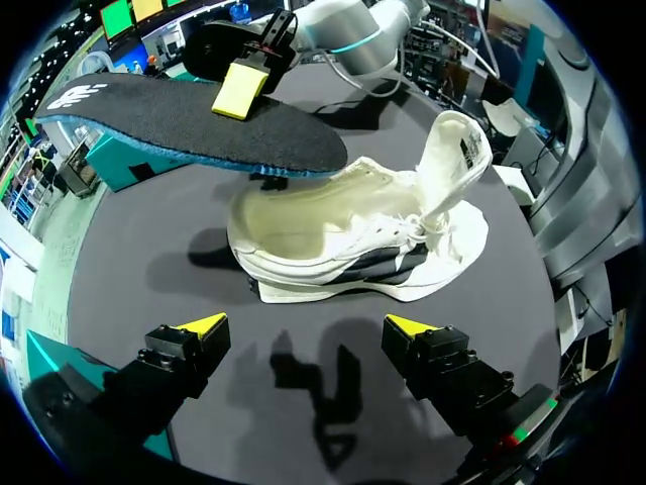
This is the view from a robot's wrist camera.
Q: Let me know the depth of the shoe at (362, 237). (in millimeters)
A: 142 mm
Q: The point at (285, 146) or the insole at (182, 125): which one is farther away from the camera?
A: the point at (285, 146)
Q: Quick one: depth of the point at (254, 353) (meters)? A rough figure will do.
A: 0.20 m
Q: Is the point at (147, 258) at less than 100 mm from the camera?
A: no
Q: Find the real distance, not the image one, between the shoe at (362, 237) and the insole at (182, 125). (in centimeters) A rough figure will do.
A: 13 cm
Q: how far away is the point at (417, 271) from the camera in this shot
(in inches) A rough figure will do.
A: 7 in
